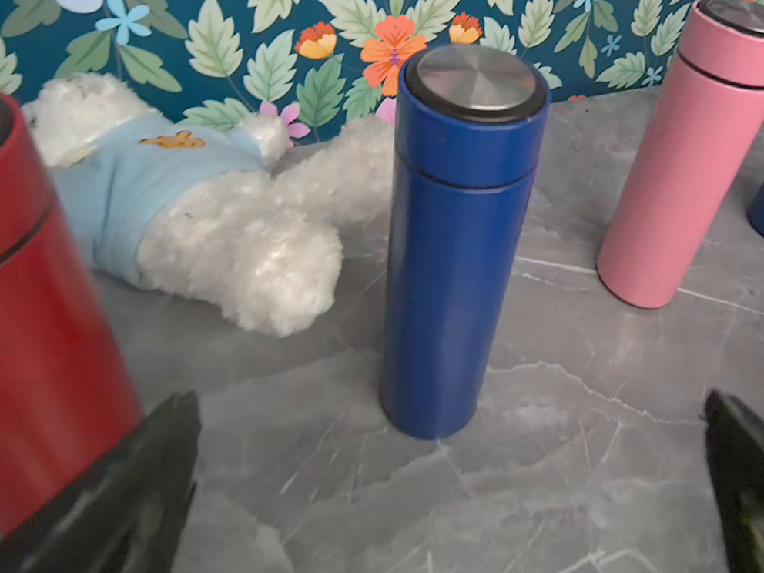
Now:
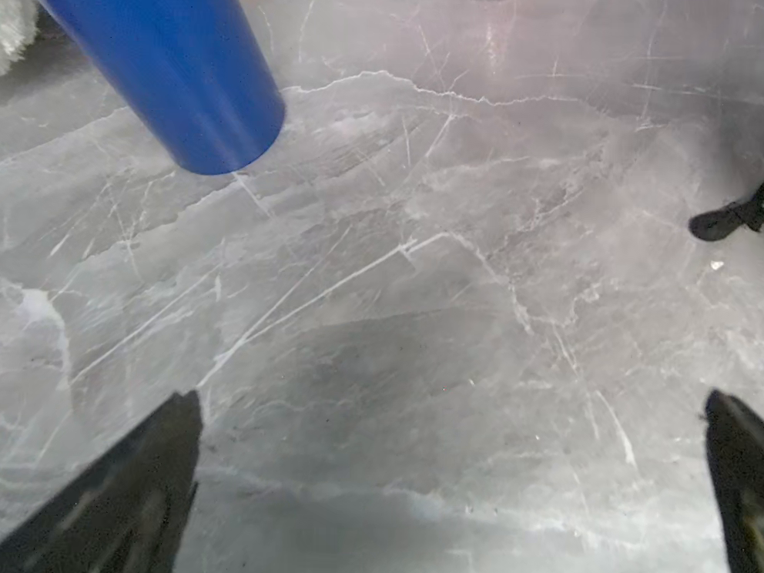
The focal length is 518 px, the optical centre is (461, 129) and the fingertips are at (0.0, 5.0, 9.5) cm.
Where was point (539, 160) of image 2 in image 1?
[704, 489]
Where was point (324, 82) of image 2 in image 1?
[508, 365]
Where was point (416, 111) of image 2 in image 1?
[589, 412]
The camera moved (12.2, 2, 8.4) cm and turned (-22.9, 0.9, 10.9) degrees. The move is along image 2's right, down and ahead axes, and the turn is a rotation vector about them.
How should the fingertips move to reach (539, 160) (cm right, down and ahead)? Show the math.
Match in image 1: (704, 489)
Lens distortion: small
Without the rotation = (704, 489) rotated by (22.9, -0.9, -10.9) degrees = (695, 197)
Disparity in x = 695 - 539 = 156 px
Pixels from centre = 695 - 461 = 234 px
Depth = (focal length * move right - pixels from centre * move ahead) / disparity = (518 * 12.2 - 234 * 8.4) / 156 = (6319.6 - 1965.6) / 156 = 4354 / 156 = 27.9 cm
Right of the camera = (x - centre x) * depth / focal length = (539 - 461) * 27.9 / 518 = 4.2 cm
Down from the camera = (y - centre y) * depth / focal length = (160 - 129) * 27.9 / 518 = 1.7 cm
Offset = (right, down, depth) - fingertips = (4.2, 1.7, 27.9) - (0.0, 5.0, 9.5) = (4.2, -3.3, 18.4) cm
Between the fingers? no
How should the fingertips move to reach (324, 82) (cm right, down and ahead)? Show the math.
Match in image 1: (508, 365)
Lens distortion: small
Without the rotation = (508, 365) rotated by (22.9, -0.9, -10.9) degrees = (517, 133)
Disparity in x = 517 - 324 = 193 px
Pixels from centre = 517 - 461 = 56 px
Depth = (focal length * move right - pixels from centre * move ahead) / disparity = (518 * 12.2 - 56 * 8.4) / 193 = (6319.6 - 470.4) / 193 = 5849.2 / 193 = 30.3 cm
Right of the camera ≈ -8.0 cm
Down from the camera ≈ -2.5 cm
Offset = (right, down, depth) - fingertips = (-8.0, -2.5, 30.3) - (0.0, 5.0, 9.5) = (-8.0, -7.5, 20.8) cm
Between the fingers? no
